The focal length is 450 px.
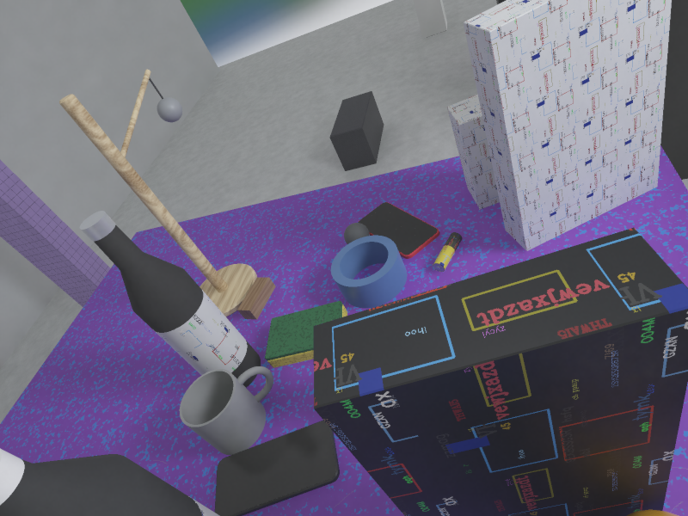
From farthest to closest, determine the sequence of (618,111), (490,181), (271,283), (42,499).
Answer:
(271,283) > (490,181) > (618,111) > (42,499)

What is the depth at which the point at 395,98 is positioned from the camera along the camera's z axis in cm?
273.2

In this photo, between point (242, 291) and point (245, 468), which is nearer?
point (245, 468)

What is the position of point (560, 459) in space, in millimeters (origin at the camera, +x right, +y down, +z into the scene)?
(137, 128, 288)

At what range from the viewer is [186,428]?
0.631 meters

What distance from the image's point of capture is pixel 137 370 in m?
0.761

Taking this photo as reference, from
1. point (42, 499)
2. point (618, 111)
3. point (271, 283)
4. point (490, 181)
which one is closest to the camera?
point (42, 499)

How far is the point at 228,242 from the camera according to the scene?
3.084 ft

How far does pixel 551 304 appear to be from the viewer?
0.224 metres

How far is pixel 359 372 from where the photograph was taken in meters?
0.238

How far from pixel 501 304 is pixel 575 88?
37.7cm

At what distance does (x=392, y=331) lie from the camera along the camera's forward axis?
0.249m

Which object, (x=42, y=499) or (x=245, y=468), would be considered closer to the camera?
(x=42, y=499)

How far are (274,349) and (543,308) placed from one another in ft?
1.538

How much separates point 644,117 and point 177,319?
1.995 ft

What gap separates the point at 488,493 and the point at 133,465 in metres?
0.247

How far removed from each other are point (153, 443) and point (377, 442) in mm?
494

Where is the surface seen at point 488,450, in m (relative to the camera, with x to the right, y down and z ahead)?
(0.087, 0.116, 0.274)

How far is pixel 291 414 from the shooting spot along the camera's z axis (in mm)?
582

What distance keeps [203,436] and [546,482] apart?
1.278 feet

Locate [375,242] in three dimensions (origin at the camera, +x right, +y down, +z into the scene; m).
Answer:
(0.047, -0.024, 0.686)

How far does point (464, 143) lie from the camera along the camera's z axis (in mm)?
643
